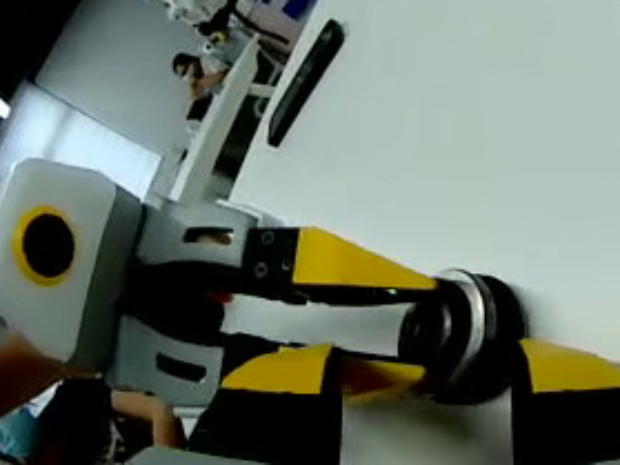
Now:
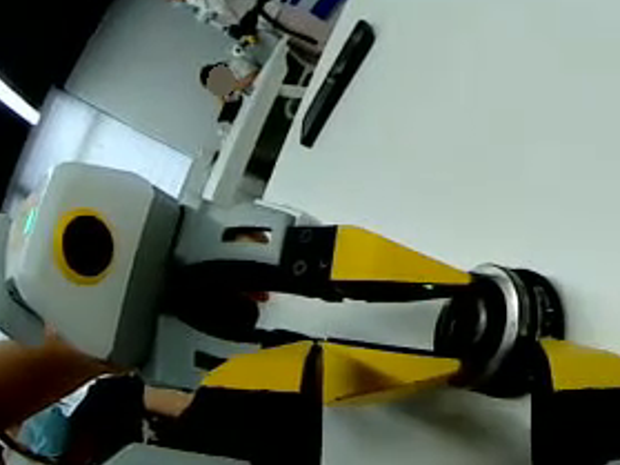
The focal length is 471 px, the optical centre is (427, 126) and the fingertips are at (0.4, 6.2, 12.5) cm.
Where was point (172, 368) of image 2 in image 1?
[134, 370]
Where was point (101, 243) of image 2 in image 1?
[62, 243]
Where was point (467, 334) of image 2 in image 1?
[432, 340]
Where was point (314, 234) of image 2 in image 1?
[276, 236]
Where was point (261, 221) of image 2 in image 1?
[223, 221]
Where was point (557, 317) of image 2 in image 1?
[519, 325]
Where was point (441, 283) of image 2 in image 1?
[404, 288]
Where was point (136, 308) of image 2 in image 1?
[98, 309]
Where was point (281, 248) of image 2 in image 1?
[242, 249]
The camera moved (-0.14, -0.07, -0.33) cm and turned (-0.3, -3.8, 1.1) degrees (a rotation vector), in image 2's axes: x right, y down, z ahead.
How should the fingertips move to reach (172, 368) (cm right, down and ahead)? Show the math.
Match in image 1: (134, 370)
Lens distortion: too large to triangulate
Depth: about 14.5 cm
Right of the camera: about -9.8 cm
Down from the camera: about 9.3 cm
From the fingertips = (right, down, depth) - fingertips = (-9.8, 9.3, 14.5) - (0.4, 6.2, 12.5) = (-10.2, 3.1, 2.0) cm
Would closing now pinch that exact spot? no
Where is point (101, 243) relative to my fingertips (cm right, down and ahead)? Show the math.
Match in image 1: (62, 243)
Lens distortion: too large to triangulate
Depth: about 13.6 cm
Right of the camera: about -11.7 cm
Down from the camera: about 4.2 cm
From the fingertips = (right, down, depth) - fingertips = (-11.7, 4.2, 13.6) - (0.4, 6.2, 12.5) = (-12.1, -2.0, 1.1) cm
Would closing now pinch that exact spot? no
